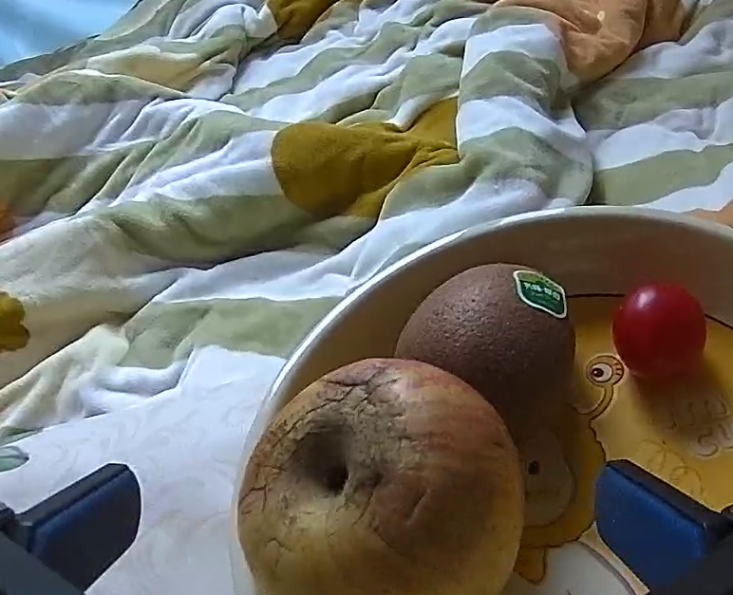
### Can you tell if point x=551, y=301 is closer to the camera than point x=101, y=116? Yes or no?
yes

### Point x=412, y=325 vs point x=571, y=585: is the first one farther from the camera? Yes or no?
yes

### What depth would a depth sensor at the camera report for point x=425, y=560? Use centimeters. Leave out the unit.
14.1

